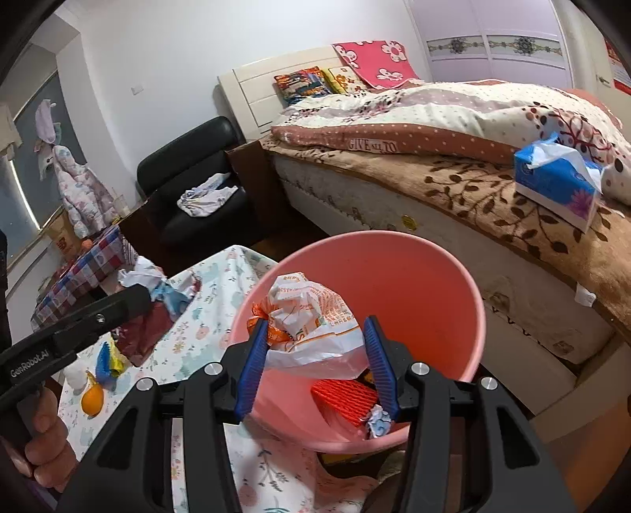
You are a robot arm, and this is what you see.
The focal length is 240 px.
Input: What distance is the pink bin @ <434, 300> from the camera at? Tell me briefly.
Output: The camera is 24.0 centimetres from the pink bin @ <434, 300>.
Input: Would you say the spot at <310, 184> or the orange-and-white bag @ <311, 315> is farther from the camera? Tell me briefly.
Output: I'd go with the spot at <310, 184>.
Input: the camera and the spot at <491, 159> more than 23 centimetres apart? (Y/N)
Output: Y
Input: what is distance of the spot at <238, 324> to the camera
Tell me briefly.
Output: Somewhere near 22.3 centimetres.
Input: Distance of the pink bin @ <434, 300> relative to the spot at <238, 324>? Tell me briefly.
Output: Roughly 20.4 centimetres.
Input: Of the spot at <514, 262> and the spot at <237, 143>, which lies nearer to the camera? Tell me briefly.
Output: The spot at <514, 262> is closer to the camera.
